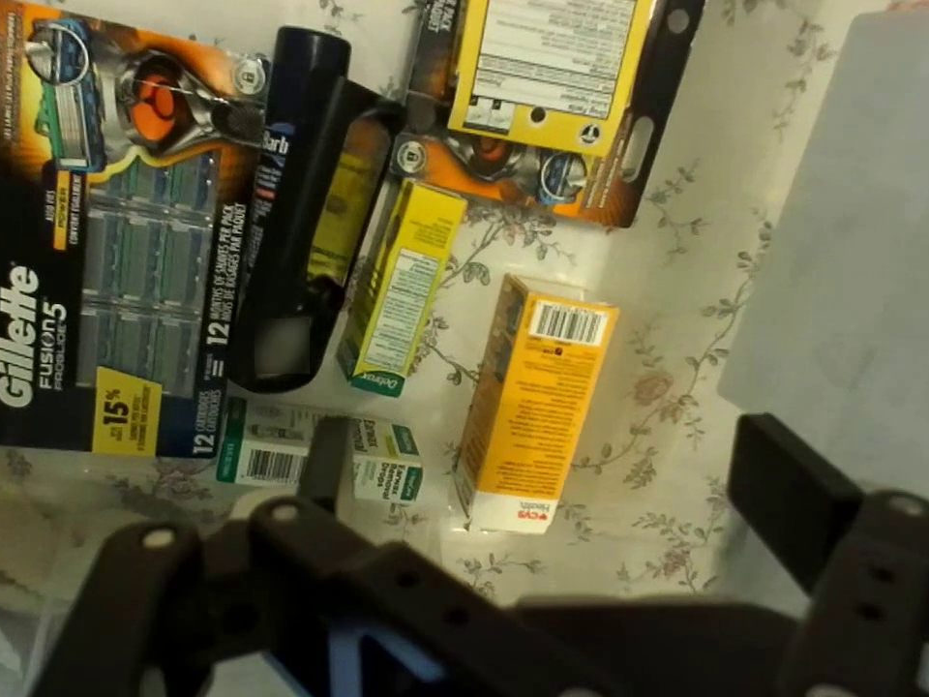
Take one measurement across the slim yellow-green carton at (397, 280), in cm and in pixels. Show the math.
Actual span ≈ 10.3 cm
Edge pixels: (360, 388), (429, 187)
Span in pixels = √((429 − 360)² + (388 − 187)²) = 213 px
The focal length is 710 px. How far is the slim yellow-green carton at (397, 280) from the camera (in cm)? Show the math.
Depth = focal length × actual span ÷ span in pixels = 710 × 10.3 ÷ 213 = 34.3 cm
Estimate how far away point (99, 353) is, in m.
0.342
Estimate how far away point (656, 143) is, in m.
0.359
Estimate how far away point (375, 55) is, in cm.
33.7
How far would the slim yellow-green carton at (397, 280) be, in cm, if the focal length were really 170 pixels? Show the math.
Depth = focal length × actual span ÷ span in pixels = 170 × 10.3 ÷ 213 = 8.2 cm
